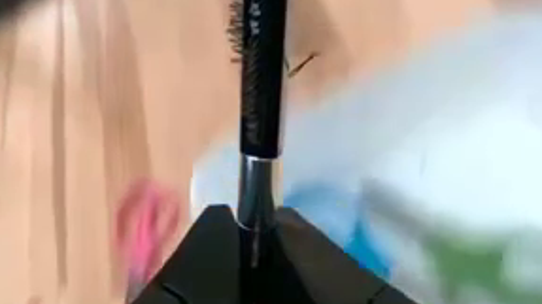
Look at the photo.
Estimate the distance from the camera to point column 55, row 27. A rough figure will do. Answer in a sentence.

The depth of point column 55, row 27 is 62 cm.

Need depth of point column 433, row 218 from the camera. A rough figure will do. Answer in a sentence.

The camera's distance to point column 433, row 218 comes out to 34 cm.

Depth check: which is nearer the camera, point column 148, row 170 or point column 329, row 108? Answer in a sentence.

Of point column 148, row 170 and point column 329, row 108, nearest the camera position is point column 329, row 108.

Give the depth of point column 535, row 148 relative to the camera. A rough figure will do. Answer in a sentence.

The photo places point column 535, row 148 at a depth of 33 cm.

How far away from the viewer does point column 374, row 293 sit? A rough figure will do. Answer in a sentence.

By my estimate, point column 374, row 293 is 7 cm from the camera.

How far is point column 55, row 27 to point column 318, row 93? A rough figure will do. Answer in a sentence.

Point column 55, row 27 and point column 318, row 93 sit about 34 cm from each other.

